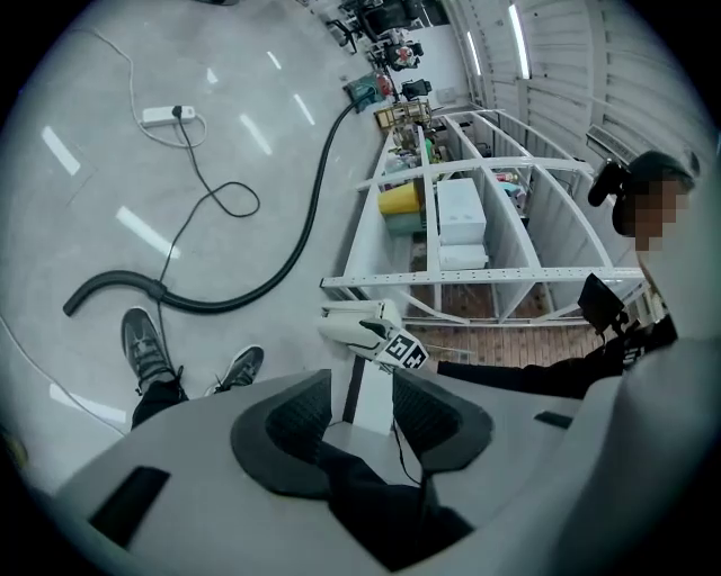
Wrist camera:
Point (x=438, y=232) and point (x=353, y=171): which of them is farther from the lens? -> point (x=353, y=171)
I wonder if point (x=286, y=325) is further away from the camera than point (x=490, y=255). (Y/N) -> N
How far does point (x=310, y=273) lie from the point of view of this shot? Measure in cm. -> 86.6 cm
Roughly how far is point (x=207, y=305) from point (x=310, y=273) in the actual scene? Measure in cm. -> 50.9 cm
